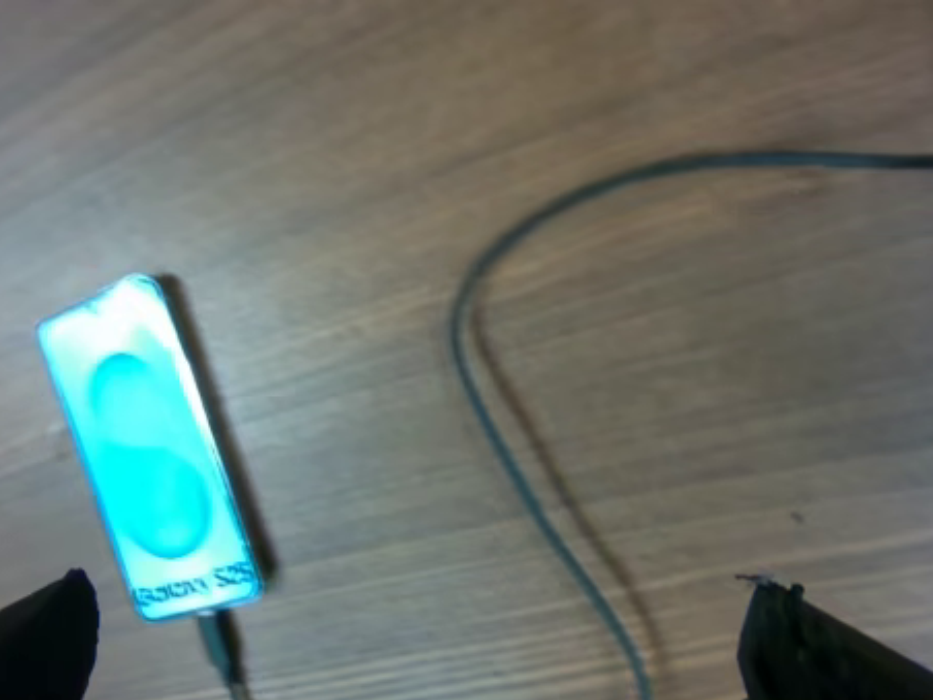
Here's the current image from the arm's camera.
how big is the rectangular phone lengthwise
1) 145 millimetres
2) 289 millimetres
1) 145 millimetres

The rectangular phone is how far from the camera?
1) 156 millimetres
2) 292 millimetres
2) 292 millimetres

